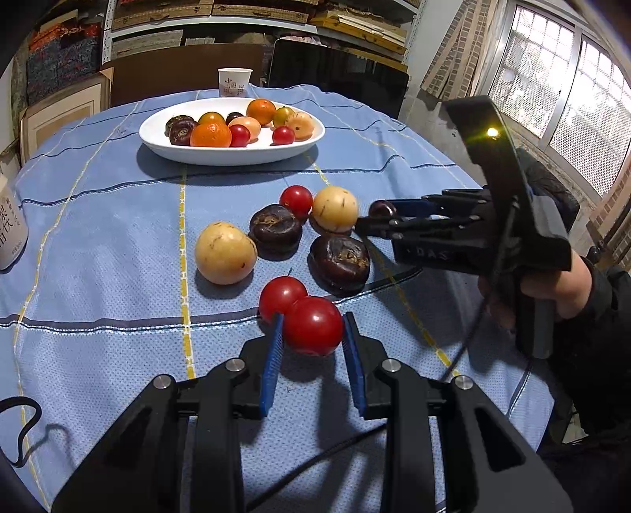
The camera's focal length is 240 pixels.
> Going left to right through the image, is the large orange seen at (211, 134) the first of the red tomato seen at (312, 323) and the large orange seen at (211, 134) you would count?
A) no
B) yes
B) yes
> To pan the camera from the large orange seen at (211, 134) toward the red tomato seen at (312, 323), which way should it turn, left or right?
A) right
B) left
A) right
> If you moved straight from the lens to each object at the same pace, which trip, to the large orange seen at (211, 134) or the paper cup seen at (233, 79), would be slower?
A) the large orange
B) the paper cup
B) the paper cup
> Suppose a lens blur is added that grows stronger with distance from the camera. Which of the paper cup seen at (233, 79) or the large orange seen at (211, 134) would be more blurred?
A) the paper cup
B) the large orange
A) the paper cup
